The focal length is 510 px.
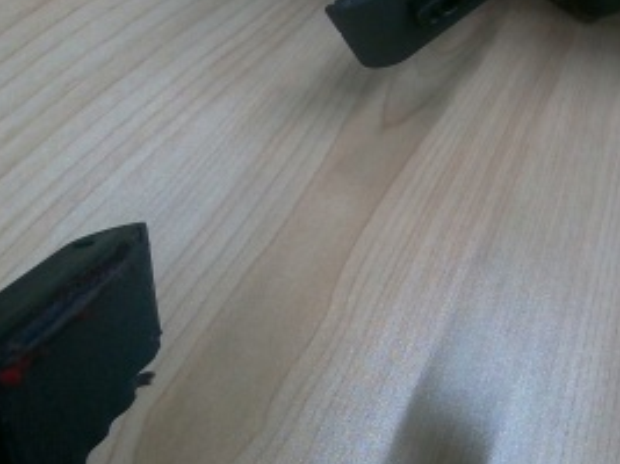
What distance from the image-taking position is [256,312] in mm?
125

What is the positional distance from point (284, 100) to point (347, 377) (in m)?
0.089

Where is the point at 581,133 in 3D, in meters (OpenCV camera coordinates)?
(0.101, -0.037, 0.178)

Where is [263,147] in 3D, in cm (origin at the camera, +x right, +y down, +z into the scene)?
(-1.3, -2.5, 15.1)

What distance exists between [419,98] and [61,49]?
11.4 centimetres

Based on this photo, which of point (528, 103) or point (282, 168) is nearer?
point (282, 168)

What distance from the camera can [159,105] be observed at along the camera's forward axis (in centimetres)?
15.3

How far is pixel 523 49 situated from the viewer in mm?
197

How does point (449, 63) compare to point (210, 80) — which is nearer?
point (210, 80)

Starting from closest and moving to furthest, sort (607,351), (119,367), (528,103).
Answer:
(119,367) → (607,351) → (528,103)

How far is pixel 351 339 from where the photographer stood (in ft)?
0.410

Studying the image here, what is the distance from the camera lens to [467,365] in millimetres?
126

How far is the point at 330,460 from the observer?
4.33 inches

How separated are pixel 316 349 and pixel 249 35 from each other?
11.1 centimetres

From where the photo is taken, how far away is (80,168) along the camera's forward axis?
0.454 feet

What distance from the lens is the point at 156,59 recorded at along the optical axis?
0.533 ft

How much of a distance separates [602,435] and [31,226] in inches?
5.94

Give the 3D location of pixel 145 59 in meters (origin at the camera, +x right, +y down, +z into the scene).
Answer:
(-0.051, -0.054, 0.162)

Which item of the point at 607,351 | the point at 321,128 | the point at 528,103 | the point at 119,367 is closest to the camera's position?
the point at 119,367

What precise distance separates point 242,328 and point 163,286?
2.2 cm

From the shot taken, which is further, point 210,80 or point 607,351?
point 210,80

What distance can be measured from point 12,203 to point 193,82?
62 mm

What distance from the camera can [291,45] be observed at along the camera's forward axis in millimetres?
176
